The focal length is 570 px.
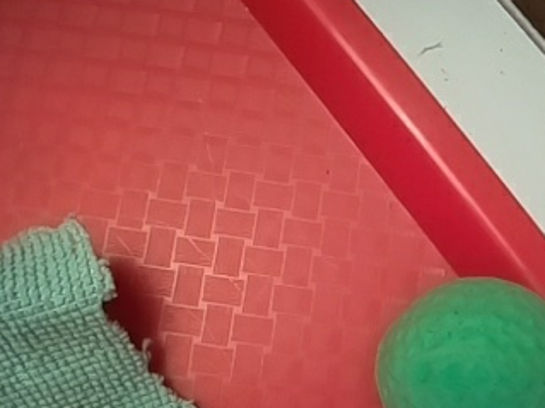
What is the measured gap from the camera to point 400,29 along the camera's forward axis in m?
0.155

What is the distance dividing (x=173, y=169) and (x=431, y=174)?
62 millimetres

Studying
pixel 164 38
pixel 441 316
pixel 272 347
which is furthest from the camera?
pixel 164 38

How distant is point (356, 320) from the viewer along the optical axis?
0.426ft

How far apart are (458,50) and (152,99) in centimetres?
8.1

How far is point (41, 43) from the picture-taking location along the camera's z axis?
15.5 centimetres

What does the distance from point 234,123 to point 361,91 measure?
3.3cm

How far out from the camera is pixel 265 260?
0.443 ft

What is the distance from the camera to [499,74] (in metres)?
0.150

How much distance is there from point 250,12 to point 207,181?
0.154 feet

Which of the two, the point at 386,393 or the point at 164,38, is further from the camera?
the point at 164,38

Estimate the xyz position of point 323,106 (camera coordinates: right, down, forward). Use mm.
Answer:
(13, -24, 145)

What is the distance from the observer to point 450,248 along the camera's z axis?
0.129 metres

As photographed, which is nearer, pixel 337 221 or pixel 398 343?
pixel 398 343

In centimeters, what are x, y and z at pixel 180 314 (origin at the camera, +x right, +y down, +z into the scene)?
(-2.2, 2.6, 13.3)

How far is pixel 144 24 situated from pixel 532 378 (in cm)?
12.6

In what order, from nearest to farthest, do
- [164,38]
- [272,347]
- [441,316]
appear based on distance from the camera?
[441,316] < [272,347] < [164,38]

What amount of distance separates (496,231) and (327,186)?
42mm

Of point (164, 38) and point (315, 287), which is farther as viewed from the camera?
point (164, 38)

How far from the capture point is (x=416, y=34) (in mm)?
154

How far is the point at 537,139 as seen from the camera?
0.475 ft

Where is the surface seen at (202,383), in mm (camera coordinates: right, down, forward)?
(-17, 41, 128)

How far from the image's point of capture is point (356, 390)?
0.126m
